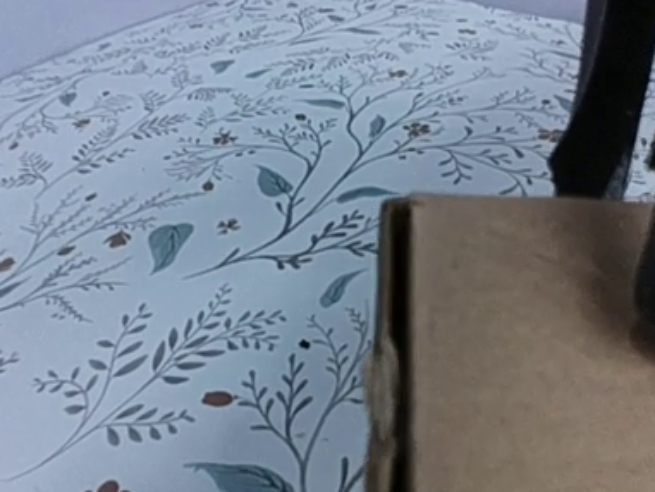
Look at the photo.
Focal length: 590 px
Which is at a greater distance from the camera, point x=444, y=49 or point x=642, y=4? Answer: point x=444, y=49
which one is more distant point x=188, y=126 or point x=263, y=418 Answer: point x=188, y=126
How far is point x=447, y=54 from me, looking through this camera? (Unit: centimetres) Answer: 42.2
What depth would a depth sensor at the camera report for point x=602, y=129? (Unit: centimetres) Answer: 8.0
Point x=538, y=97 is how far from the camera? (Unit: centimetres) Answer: 34.8
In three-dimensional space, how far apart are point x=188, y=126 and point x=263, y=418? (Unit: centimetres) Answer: 21.8
